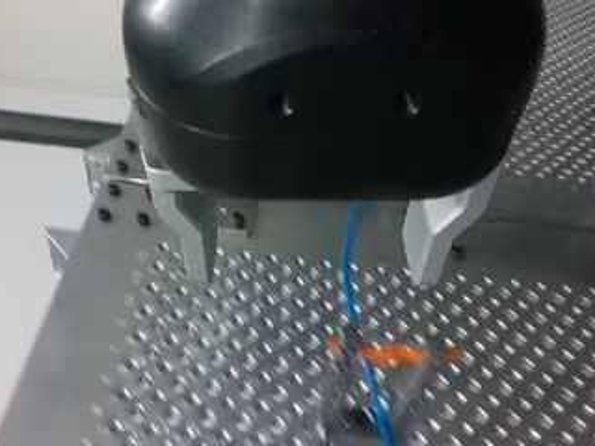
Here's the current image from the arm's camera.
[INFO] nearer to lens (the orange-marked clip @ <378, 357> / pixel <69, 25>): the orange-marked clip @ <378, 357>
[INFO] pixel <569, 171> vs pixel <28, 95> nearer: pixel <569, 171>
[INFO] pixel <391, 341> depth: 37.5cm
[INFO] depth reading for pixel <173, 300>: 37.7cm
[INFO] direct distance pixel <69, 25>–the orange-marked clip @ <378, 357>: 162.9cm
